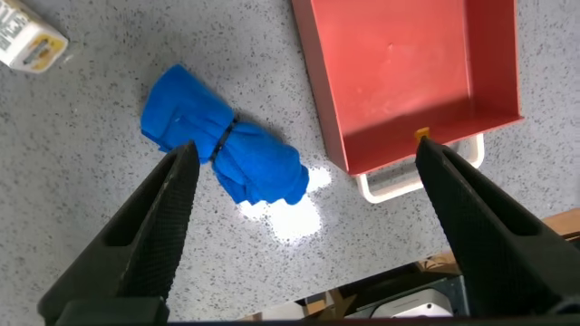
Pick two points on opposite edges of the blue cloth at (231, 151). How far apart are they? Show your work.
Actual size ≈ 16.8 cm
Opposite edges: (149, 92), (299, 201)
Size in the image = √((299 - 149)² + (201 - 92)²) = 185 px
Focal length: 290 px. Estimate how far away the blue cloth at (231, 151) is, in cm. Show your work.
Distance = focal length · actual size / size in the image = 290 · 16.8 / 185 = 26.3 cm
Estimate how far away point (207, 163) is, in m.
0.309
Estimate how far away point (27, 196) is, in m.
0.284
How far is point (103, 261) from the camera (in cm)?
6.8
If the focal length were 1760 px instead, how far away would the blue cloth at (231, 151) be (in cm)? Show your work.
Distance = focal length · actual size / size in the image = 1760 · 16.8 / 185 = 159.8 cm
